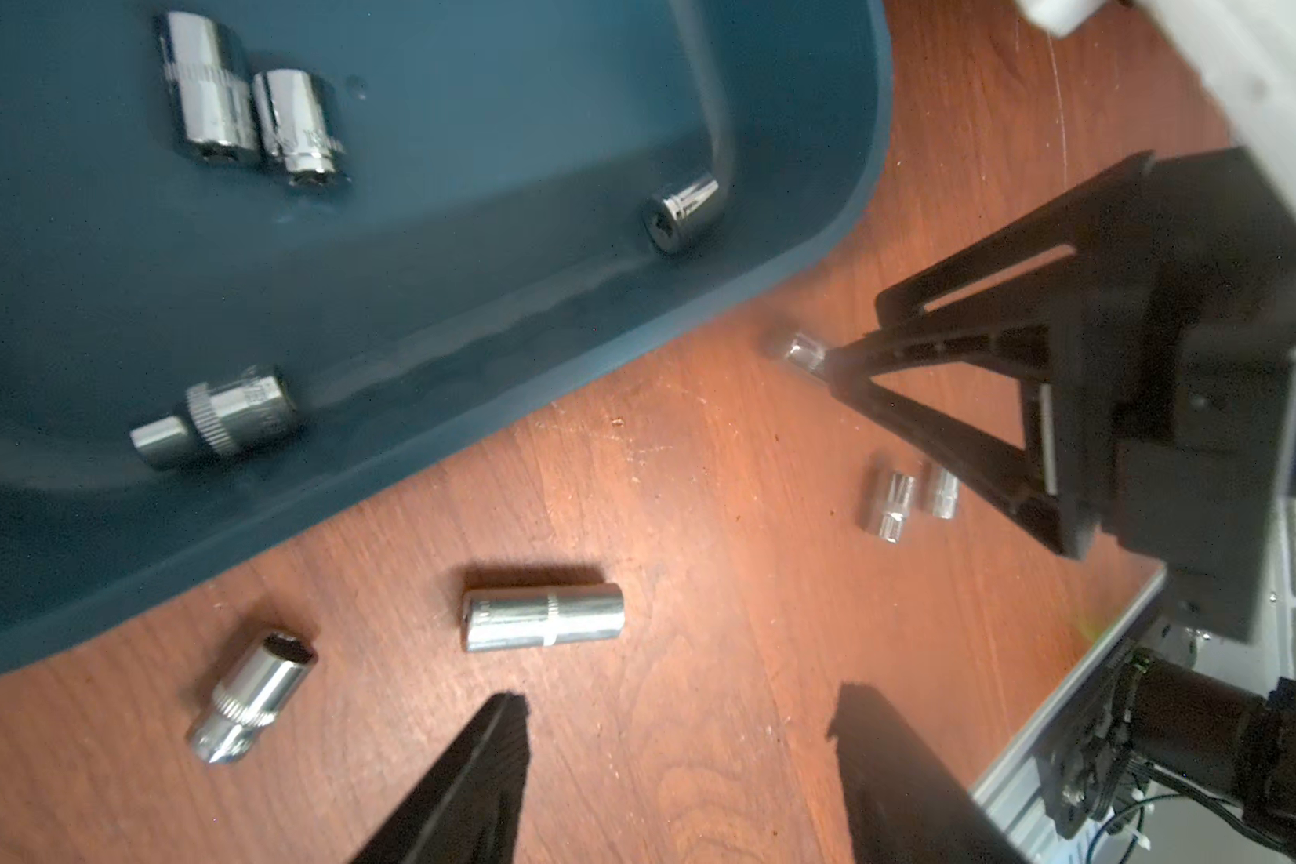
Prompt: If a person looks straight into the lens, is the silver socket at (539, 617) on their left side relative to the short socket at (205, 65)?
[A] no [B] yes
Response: [B] yes

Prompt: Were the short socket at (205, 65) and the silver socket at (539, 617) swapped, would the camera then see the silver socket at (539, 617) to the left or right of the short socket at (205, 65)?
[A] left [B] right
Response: [A] left

